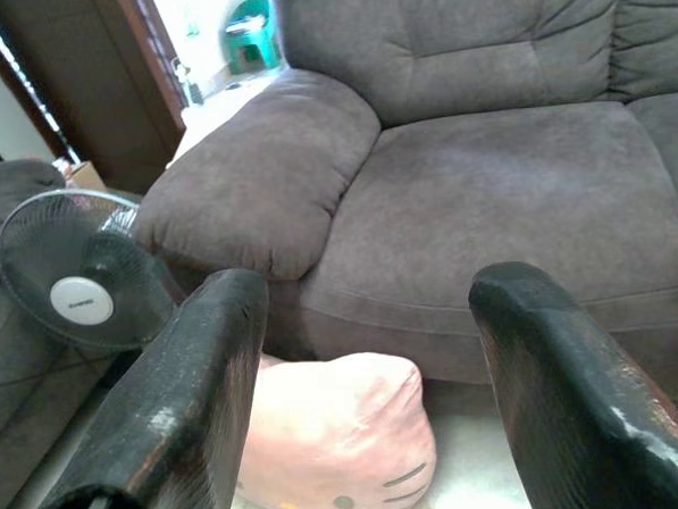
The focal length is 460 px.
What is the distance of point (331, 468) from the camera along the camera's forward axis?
0.690 m

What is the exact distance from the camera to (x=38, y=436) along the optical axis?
0.946 meters

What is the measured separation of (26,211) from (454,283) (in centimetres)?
72.8

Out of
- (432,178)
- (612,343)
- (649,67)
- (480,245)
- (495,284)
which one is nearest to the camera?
(612,343)

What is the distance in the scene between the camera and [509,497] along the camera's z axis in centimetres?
77.5

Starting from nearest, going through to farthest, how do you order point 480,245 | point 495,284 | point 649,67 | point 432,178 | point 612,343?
1. point 612,343
2. point 495,284
3. point 480,245
4. point 432,178
5. point 649,67

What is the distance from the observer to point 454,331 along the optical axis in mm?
642

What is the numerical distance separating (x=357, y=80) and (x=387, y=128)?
125 mm

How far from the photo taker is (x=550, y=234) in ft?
2.026

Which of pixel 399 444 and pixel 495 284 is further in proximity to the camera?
pixel 399 444

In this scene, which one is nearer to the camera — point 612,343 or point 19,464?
point 612,343

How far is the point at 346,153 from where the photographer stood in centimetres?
86.2

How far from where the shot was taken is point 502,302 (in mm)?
91

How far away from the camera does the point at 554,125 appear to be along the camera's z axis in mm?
824

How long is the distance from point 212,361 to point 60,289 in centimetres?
87.1

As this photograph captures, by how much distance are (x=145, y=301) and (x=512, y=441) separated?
2.859ft

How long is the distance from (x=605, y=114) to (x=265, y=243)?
2.203 ft

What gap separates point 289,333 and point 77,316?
15.60 inches

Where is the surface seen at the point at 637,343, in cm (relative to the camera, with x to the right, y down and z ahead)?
(37.6, 11.2, 57.5)

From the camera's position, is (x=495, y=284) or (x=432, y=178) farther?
(x=432, y=178)

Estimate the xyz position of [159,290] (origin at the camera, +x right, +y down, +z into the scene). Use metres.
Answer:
(-0.345, 0.068, 0.881)

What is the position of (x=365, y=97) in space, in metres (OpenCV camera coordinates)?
(0.057, -0.348, 1.019)

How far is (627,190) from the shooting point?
639 mm
